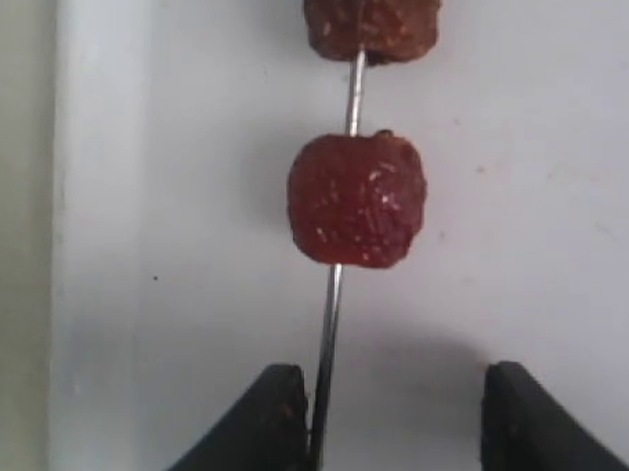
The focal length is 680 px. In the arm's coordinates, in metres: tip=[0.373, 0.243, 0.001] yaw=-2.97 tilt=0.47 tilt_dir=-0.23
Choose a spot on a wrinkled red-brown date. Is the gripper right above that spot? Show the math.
Wrinkled red-brown date: at (355, 188)
Going straight down, the gripper lands at: (426, 385)
Offset right in the picture ~ -0.001 m
Offset up in the picture ~ 0.042 m
Picture right, in the arm's axes = (cos(yaw), sin(yaw)) = (cos(-2.97), sin(-2.97)) = (-0.985, -0.171)
Picture up, in the arm's axes = (-sin(yaw), cos(yaw)) = (0.171, -0.985)
Move = offset right * picture right + offset up * picture up = -0.001 * (-0.985, -0.171) + 0.042 * (0.171, -0.985) = (0.008, -0.041) m
Goal = tip + move = (0.373, 0.243) + (0.008, -0.041) = (0.381, 0.202) m
Length of the move = sqrt(0.008**2 + (-0.041)**2) = 0.042 m
Lined up (within 0.02 m)? 0.042 >= 0.02, so no
